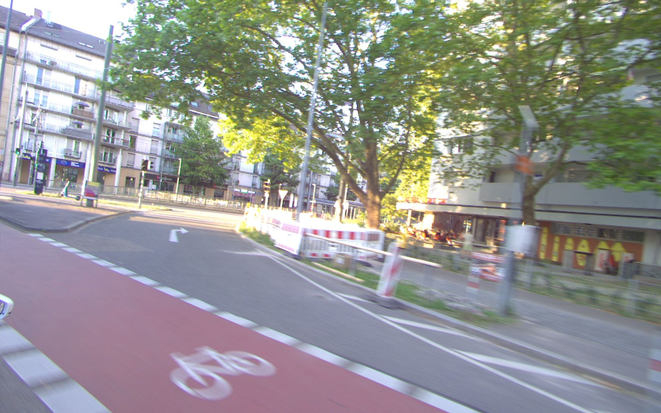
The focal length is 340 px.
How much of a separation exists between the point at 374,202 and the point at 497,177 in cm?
1307

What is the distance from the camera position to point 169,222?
17119 mm

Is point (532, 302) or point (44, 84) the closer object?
point (532, 302)

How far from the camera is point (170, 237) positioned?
37.9 ft

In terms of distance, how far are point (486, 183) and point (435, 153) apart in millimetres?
15752

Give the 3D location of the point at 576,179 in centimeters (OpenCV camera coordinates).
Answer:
(1665, -237, 2311)

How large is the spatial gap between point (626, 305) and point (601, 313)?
2.10 m

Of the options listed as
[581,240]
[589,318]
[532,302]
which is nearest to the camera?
[589,318]

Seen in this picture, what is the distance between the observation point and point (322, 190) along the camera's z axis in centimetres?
7682

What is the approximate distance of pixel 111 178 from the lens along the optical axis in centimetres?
5345

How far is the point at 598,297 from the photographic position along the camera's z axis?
34.0 ft

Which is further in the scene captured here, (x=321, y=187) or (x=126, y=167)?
(x=321, y=187)

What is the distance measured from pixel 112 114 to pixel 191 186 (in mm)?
15613

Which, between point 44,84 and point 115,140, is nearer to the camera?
point 44,84

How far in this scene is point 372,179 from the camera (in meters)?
20.2

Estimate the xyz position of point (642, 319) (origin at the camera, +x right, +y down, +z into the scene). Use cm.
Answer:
(723, 233, 789)

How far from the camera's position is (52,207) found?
15.2 m

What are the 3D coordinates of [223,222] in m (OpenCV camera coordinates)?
(-7.35, 0.44, 22.99)

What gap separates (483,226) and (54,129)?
54631mm

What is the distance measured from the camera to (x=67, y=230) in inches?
371

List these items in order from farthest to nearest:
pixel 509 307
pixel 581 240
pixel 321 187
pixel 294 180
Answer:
pixel 321 187, pixel 294 180, pixel 581 240, pixel 509 307

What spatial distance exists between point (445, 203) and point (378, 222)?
9669 millimetres

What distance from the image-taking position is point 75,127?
156ft
